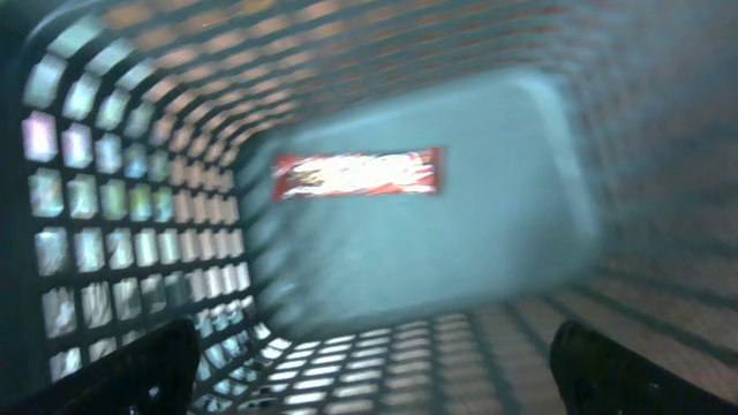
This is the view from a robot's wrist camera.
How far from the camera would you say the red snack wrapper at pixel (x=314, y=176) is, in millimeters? 415 millimeters
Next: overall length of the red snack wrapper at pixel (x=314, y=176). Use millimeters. 181 millimeters
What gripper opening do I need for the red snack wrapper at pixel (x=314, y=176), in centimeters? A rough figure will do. 4 centimeters
